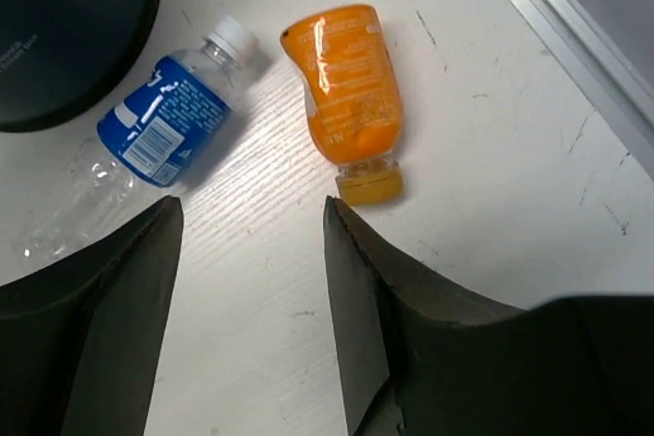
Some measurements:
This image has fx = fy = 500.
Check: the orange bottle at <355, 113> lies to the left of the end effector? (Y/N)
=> N
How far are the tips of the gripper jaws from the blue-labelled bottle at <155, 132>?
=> about 16.7 centimetres
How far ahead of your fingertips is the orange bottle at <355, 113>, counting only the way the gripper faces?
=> about 11.6 centimetres
